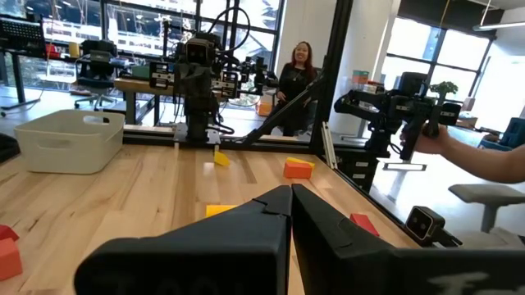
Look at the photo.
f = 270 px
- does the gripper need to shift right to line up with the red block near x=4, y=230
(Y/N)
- N
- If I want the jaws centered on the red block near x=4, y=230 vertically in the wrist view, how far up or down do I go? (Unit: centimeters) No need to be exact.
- Roughly 14 cm down.
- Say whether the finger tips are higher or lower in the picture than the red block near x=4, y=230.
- The finger tips are higher in the picture.
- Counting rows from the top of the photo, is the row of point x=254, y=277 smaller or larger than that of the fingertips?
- The row number is larger for point x=254, y=277.
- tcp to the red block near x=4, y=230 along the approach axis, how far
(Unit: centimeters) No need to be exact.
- Approx. 16 cm.
